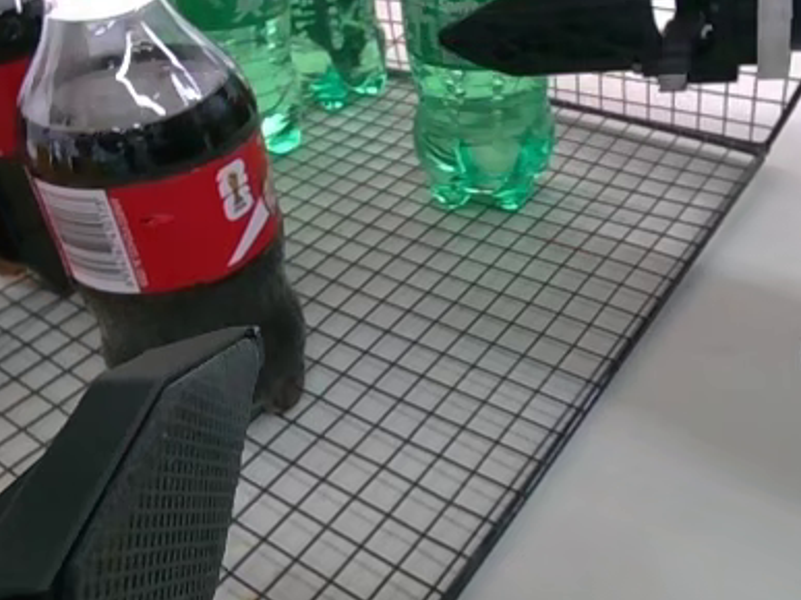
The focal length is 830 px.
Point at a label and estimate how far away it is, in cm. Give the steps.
Location: (181, 230)
Endpoints: (59, 243), (274, 200)
Apparent span = √((274 − 59)² + (243 − 200)²) = 219 px
Physical span ≈ 5.7 cm
Depth = focal length × physical span ÷ apparent span = 830 × 5.7 ÷ 219 = 21.6 cm
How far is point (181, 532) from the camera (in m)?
0.077
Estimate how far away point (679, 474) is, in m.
0.241
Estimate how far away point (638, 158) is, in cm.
38.8
